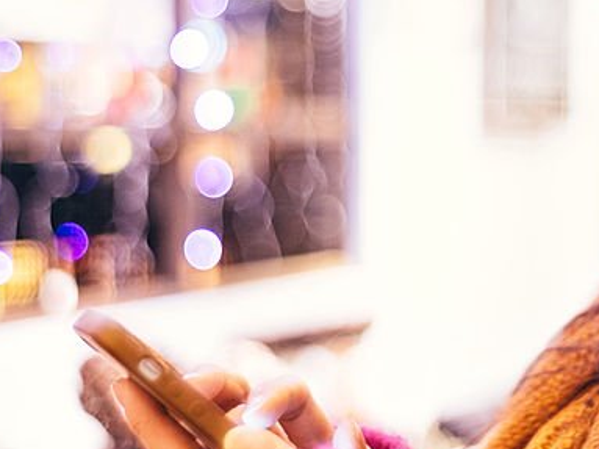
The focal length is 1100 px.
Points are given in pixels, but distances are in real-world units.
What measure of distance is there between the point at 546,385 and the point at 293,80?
205cm

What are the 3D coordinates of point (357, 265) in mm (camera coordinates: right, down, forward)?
(155, 106, 2924)

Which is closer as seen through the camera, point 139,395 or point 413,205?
point 139,395

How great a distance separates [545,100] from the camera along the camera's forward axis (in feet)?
11.1

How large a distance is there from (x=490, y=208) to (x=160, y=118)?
1.17 meters

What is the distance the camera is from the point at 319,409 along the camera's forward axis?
2.72 feet

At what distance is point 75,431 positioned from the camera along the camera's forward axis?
7.03 ft

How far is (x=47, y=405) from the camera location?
2.10 metres

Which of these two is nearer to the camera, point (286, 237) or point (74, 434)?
point (74, 434)

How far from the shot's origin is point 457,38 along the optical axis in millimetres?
3048

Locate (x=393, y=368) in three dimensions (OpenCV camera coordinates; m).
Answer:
(0.25, 0.38, 2.97)

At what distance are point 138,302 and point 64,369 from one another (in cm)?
28

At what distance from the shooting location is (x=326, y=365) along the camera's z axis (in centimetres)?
266

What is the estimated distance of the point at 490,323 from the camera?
10.6ft

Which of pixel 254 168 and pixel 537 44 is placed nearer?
pixel 254 168

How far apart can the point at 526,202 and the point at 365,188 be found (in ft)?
2.22

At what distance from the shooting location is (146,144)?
7.90ft

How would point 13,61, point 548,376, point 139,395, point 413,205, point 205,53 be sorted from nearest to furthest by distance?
point 139,395 → point 548,376 → point 13,61 → point 205,53 → point 413,205

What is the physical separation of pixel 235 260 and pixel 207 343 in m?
0.30

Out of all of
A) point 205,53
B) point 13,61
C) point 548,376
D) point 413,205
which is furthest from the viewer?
point 413,205

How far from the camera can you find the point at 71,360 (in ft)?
6.96

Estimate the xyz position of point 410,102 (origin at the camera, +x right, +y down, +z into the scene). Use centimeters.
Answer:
(30, -33, 296)

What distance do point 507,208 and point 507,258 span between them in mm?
152
